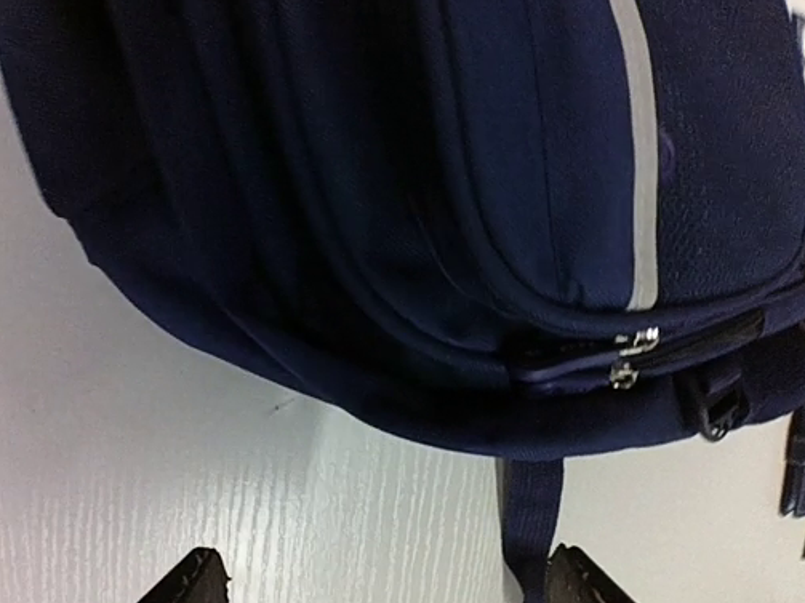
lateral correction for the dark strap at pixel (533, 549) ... right
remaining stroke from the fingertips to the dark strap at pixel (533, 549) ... 7.7 cm
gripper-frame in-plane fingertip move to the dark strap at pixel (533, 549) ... 5.7 cm to the right and 9.4 cm down
